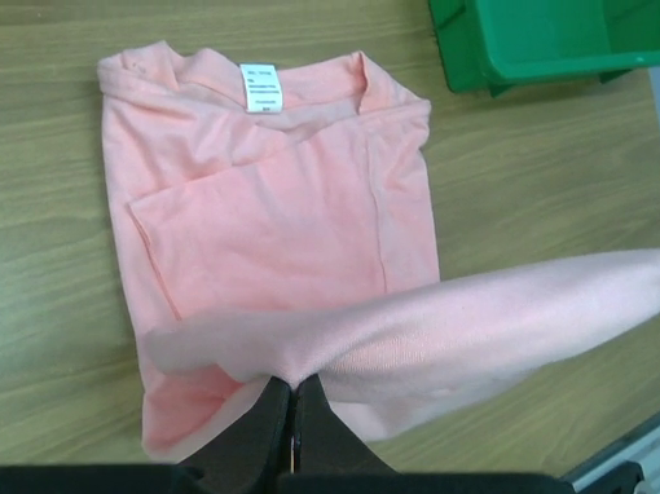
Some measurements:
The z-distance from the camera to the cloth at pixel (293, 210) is 0.36 m.
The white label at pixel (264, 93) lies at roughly 0.34 m from the camera.
